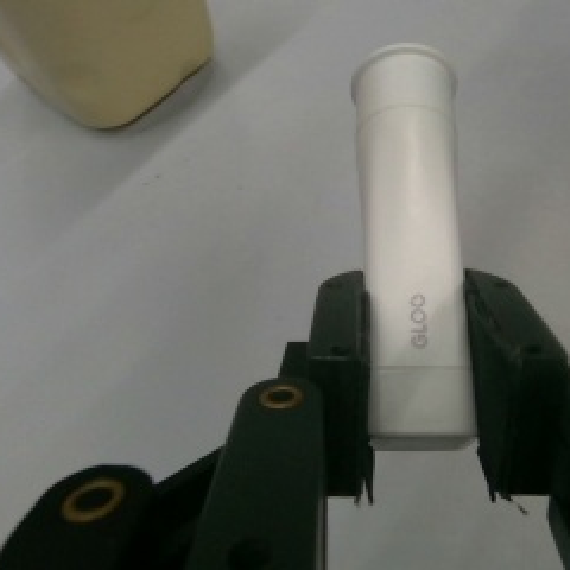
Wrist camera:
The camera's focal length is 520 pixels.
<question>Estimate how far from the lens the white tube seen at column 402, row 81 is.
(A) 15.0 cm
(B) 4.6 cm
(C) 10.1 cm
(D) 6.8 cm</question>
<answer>C</answer>
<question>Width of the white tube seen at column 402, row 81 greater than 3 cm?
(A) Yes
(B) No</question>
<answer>B</answer>
